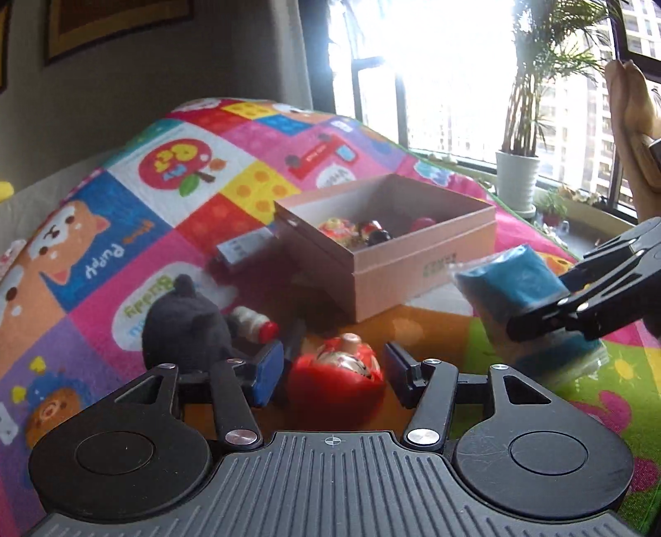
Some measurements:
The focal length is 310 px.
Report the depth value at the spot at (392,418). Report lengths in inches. ~7.3 inches.
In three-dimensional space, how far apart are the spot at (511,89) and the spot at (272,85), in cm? ~157.4 centimetres.
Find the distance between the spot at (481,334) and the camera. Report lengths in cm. ~23.9 centimetres.
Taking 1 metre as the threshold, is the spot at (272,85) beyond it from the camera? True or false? False.
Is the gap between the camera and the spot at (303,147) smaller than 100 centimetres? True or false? True.
